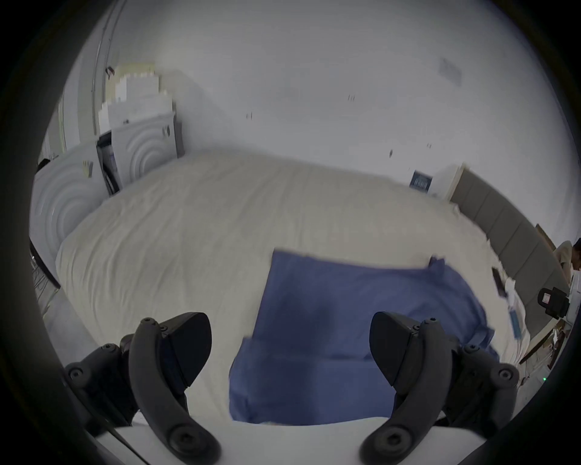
Question: What's the depth of pixel 204,160 in this frame?
1. 42 centimetres 2. 90 centimetres
Answer: 2

Question: please estimate depth for pixel 222,279
1. 33 centimetres 2. 23 centimetres
Answer: 1

Question: Need to know the nearer one: pixel 382,293 or pixel 287,105.
1. pixel 287,105 2. pixel 382,293
Answer: 2

Question: How far away does pixel 339,148 sit from the point where this was shot?
1. 102 centimetres 2. 206 centimetres 3. 416 centimetres 4. 50 centimetres
Answer: 1

